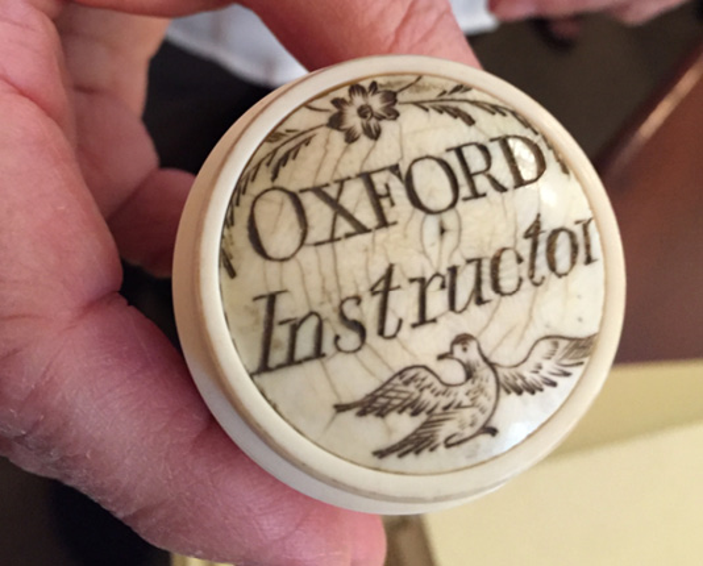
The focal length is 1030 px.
Q: check: width of the round ivory box lid seen at (x=399, y=284) < 4 inches?
A: yes
Q: Let me know the depth of the round ivory box lid seen at (x=399, y=284). Use inches. Write numbers in words.
A: five inches
